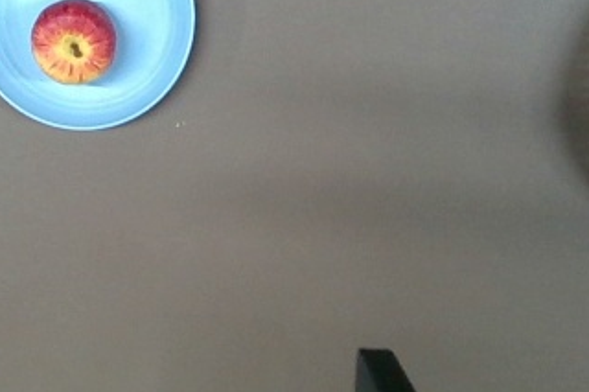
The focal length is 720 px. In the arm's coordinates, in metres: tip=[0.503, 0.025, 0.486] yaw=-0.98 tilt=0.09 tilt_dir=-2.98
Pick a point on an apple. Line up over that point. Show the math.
Apple: pixel (72, 39)
Where the gripper would land: (200, 98)
Gap right in the picture ≈ -0.101 m
Gap up in the picture ≈ 0.059 m
Picture right, in the arm's axes = (cos(yaw), sin(yaw)) = (cos(-0.98), sin(-0.98)) = (0.557, -0.830)
Picture up, in the arm's axes = (-sin(yaw), cos(yaw)) = (0.830, 0.557)
Move = gap right · picture right + gap up · picture up = -0.101 · (0.557, -0.830) + 0.059 · (0.830, 0.557) = (-0.007, 0.117) m
New position = tip + move = (0.503, 0.025) + (-0.007, 0.117) = (0.496, 0.142) m
Length of the move = √((-0.007)² + 0.117²) = 0.117 m
Already lined up (within 0.02 m)? 0.117 ≥ 0.02, so no
